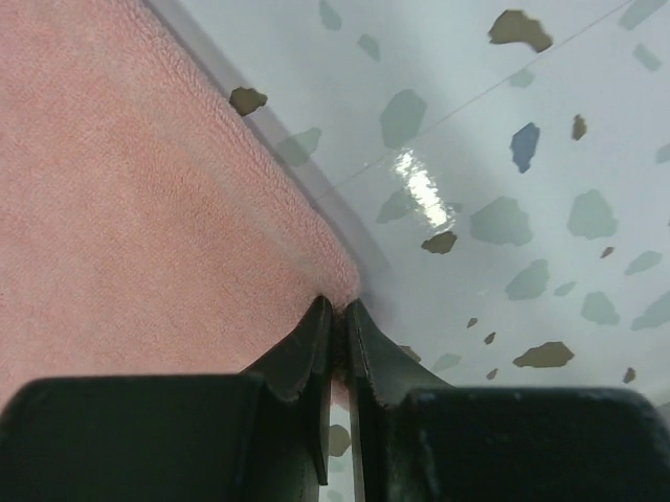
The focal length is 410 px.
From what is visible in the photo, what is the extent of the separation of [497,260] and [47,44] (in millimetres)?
160

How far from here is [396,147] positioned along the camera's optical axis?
0.136 m

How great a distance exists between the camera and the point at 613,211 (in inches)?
5.79

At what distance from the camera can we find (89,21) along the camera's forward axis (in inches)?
4.45

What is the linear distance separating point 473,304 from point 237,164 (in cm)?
10.3

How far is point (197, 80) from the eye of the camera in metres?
0.119

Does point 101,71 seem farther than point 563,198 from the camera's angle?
No

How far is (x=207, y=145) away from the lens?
0.412ft

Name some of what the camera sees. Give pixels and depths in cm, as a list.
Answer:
- pink towel [136,200]: 13.5 cm

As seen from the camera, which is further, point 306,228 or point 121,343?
point 121,343

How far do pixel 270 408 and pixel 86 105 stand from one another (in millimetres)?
123

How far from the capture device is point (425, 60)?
0.124 meters

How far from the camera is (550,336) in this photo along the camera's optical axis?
0.170m

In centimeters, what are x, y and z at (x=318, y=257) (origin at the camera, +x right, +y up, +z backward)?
(-0.8, 0.0, -14.1)

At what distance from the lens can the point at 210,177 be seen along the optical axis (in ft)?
0.428

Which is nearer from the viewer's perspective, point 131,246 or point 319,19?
point 319,19

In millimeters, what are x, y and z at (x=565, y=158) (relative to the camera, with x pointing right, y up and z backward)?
(75, 34, -138)

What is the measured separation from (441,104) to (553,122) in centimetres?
3.8
